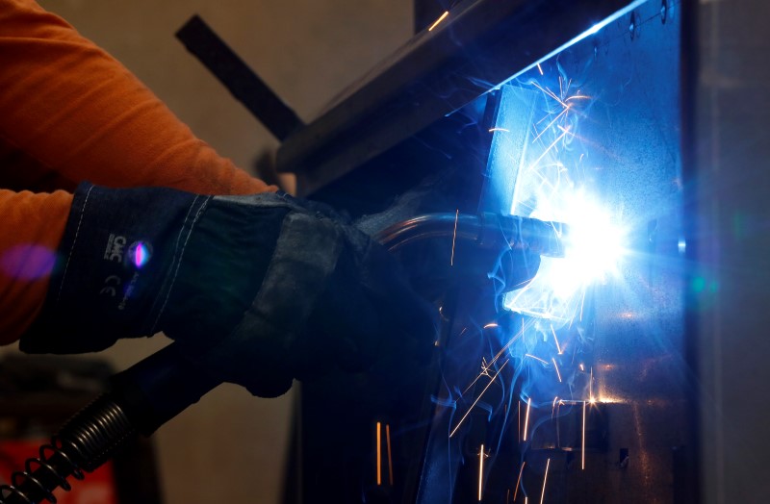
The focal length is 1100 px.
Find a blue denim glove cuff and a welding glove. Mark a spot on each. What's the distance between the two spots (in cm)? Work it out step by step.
Blue denim glove cuff: pixel (113, 266), depth: about 74.4 cm
Welding glove: pixel (228, 286), depth: about 74.7 cm
Difference across the image: about 7.9 cm
Depth difference = 74.7 - 74.4 = 0.3 cm
Straight-line distance = sqrt(difference across the image^2 + depth difference^2) = sqrt(7.9^2 + 0.3^2) = 7.9 cm
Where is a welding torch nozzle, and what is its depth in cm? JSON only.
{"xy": [480, 232], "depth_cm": 78.6}
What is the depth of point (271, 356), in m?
0.738
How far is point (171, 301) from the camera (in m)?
0.751
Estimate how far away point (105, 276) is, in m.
0.744
